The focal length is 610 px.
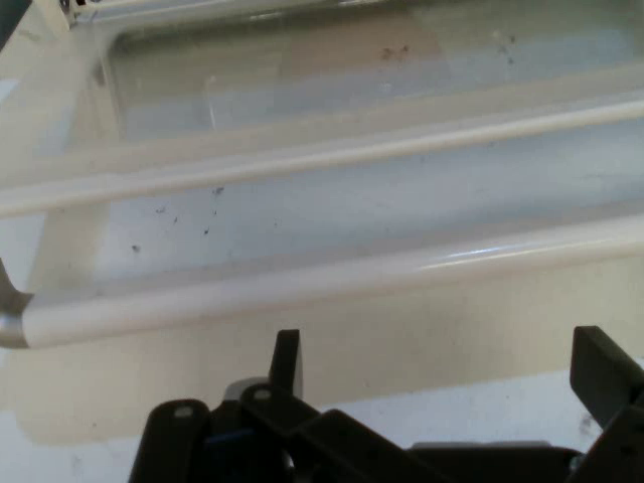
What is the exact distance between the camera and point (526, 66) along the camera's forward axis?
39.1 cm

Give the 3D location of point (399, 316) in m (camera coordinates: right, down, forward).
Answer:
(0.039, 0.039, 0.311)

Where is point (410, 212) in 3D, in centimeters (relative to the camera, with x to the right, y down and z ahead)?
(4.9, -1.6, 34.2)

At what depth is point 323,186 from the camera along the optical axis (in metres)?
0.36

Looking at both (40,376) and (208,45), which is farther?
(208,45)

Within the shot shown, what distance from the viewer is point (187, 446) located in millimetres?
110

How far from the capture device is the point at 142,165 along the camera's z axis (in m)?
0.19

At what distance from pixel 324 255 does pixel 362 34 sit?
0.847 feet

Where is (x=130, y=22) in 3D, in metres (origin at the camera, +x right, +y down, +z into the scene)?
(-0.116, -0.132, 0.370)

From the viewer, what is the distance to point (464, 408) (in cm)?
28.3

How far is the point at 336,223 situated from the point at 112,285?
15.2 cm

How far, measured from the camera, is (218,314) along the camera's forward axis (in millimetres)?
212

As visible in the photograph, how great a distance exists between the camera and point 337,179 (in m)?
0.36

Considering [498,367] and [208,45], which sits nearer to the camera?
[498,367]

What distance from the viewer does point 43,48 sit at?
451 millimetres

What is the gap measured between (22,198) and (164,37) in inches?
10.06

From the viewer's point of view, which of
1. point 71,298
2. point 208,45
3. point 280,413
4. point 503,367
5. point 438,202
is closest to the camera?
point 280,413

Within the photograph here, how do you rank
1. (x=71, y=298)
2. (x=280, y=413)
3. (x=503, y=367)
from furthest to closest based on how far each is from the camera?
(x=503, y=367), (x=71, y=298), (x=280, y=413)

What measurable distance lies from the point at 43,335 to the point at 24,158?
6.2 centimetres

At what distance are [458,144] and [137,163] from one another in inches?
3.98

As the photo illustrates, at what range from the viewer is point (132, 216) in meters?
0.36

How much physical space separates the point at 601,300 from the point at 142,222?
0.829 ft

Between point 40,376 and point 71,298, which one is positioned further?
point 40,376
